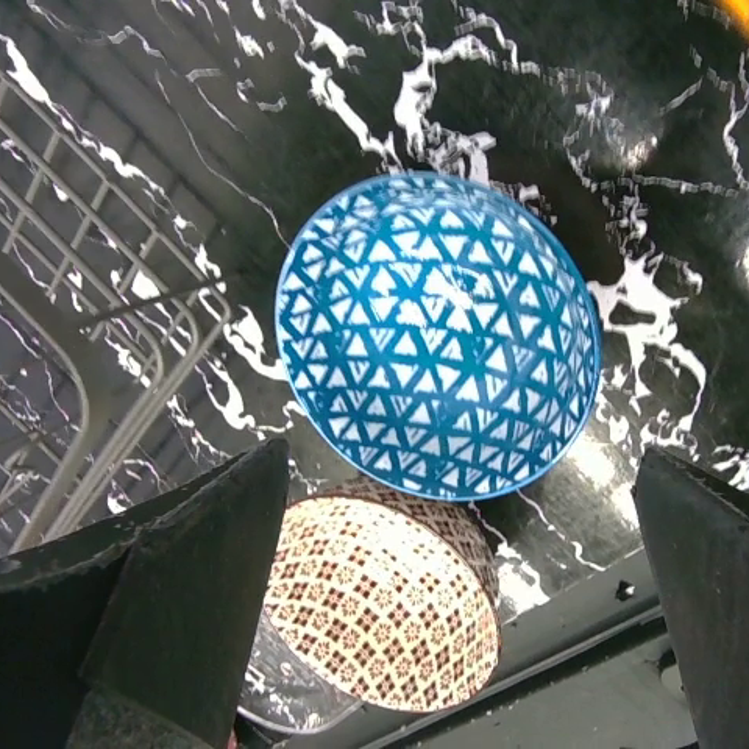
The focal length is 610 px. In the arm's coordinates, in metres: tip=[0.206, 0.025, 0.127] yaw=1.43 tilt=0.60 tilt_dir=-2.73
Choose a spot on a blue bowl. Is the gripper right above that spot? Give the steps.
Blue bowl: at (439, 336)
Going straight down, the gripper lands at: (544, 344)
Error right in the image ≈ -0.043 m
Error up in the image ≈ 0.000 m
Image right, in the arm's axes = (cos(yaw), sin(yaw)) = (cos(1.43), sin(1.43)) = (0.140, 0.990)
Image up, in the arm's axes = (-sin(yaw), cos(yaw)) = (-0.990, 0.140)
Move = error right × image right + error up × image up = -0.043 × (0.140, 0.990) + 0.000 × (-0.990, 0.140) = (-0.006, -0.043) m
Goal = tip + move = (0.206, 0.025) + (-0.006, -0.043) = (0.200, -0.018) m
Length of the move = √((-0.006)² + (-0.043)²) = 0.043 m
Lined up (within 0.02 m)? 0.043 ≥ 0.02, so no
